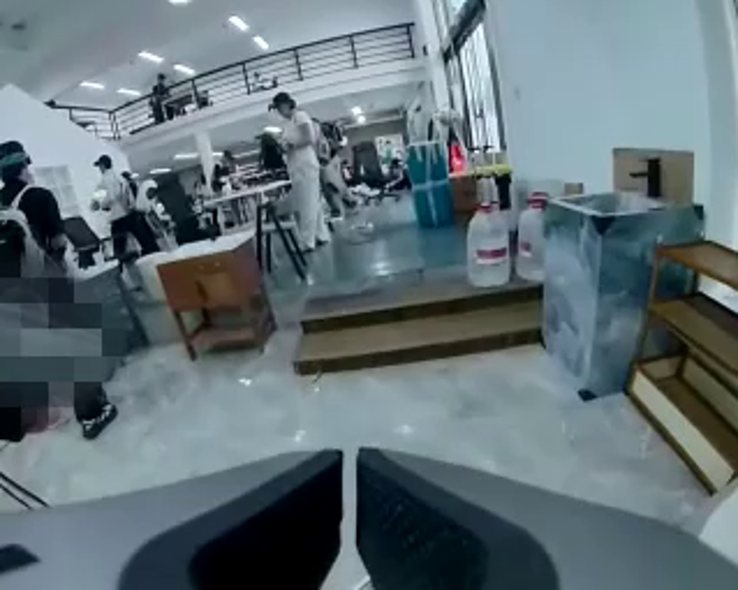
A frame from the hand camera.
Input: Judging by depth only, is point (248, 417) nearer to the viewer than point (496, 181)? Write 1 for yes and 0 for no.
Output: 1
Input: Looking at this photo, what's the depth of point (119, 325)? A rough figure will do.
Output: 2.5 m
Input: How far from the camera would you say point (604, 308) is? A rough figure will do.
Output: 1.2 m
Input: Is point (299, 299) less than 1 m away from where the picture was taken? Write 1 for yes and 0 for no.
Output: 0
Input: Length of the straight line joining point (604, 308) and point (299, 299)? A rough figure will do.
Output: 2.0 m
